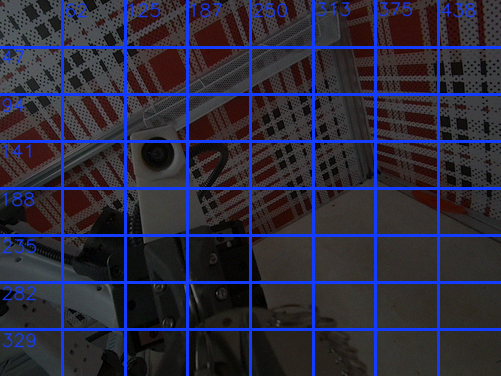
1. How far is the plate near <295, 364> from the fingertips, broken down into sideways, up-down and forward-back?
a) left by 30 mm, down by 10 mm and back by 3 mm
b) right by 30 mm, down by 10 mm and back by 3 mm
b)
